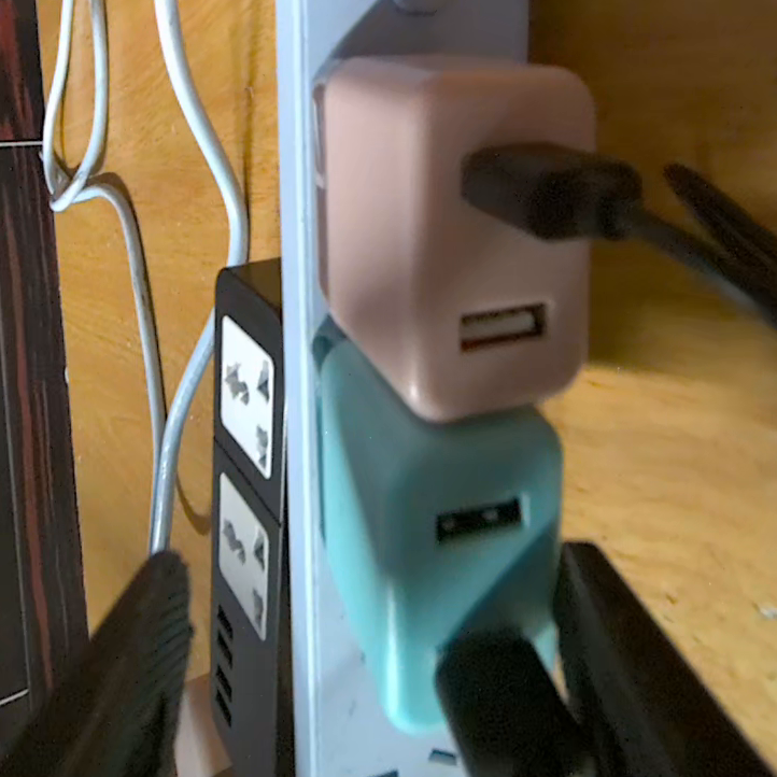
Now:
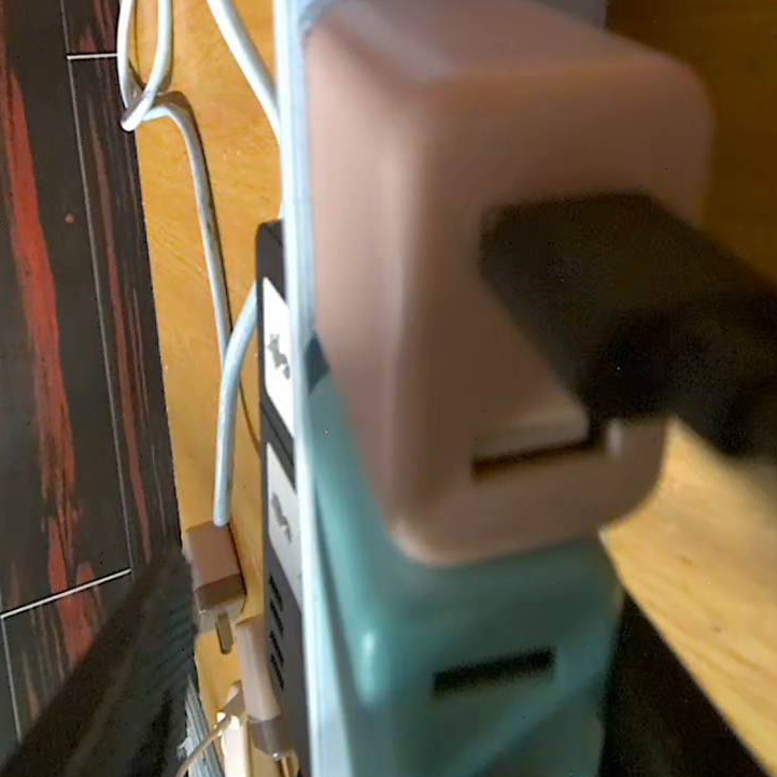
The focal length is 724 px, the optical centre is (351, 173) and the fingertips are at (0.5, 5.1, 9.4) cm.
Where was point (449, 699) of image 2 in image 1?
[446, 546]
